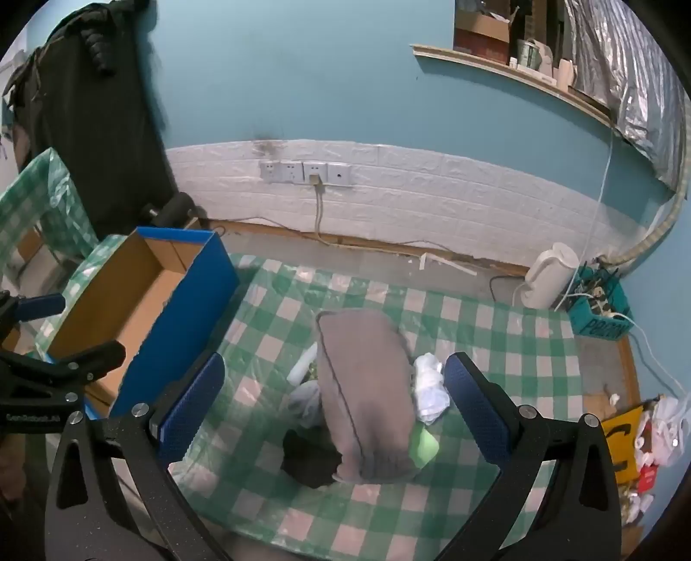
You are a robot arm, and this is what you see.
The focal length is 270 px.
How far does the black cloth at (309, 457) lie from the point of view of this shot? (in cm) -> ~23.5 cm
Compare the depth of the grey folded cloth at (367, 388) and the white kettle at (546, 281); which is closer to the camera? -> The grey folded cloth
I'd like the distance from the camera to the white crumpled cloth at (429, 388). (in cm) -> ~27.8 cm
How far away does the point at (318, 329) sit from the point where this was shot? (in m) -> ~0.296 m
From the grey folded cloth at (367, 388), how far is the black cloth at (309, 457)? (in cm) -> ~9.9 cm
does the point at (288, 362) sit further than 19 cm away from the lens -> Yes
